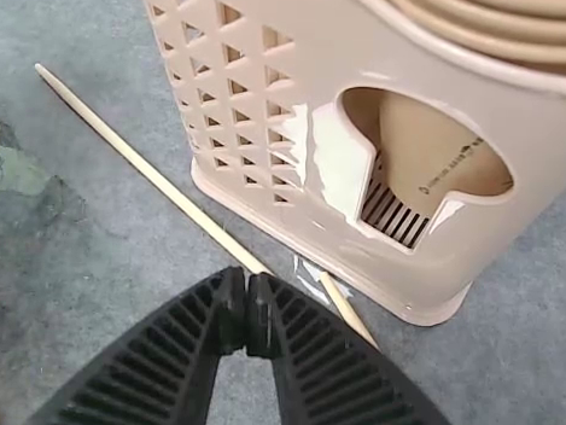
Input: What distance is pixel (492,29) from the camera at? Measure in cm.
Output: 10.3 cm.
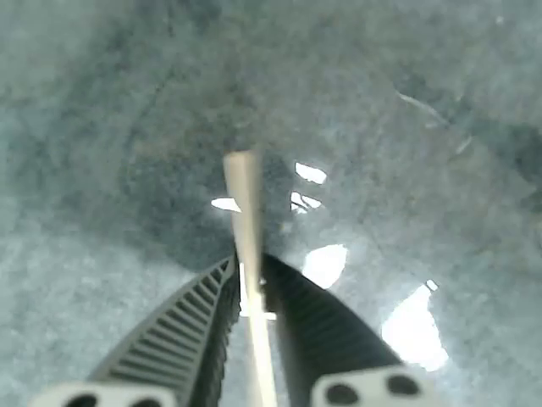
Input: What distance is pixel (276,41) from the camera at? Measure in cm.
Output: 8.1 cm.
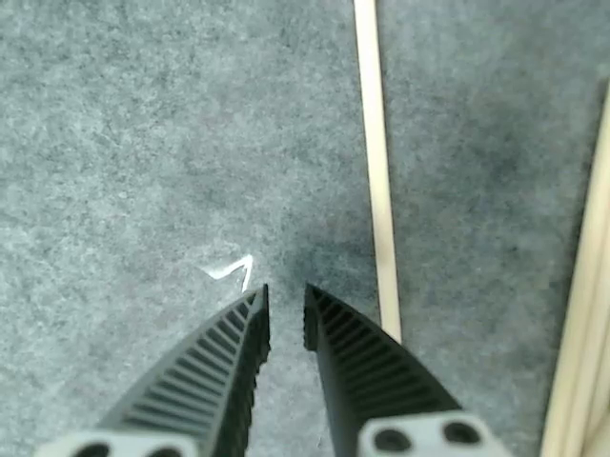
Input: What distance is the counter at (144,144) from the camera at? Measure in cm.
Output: 13.2 cm.
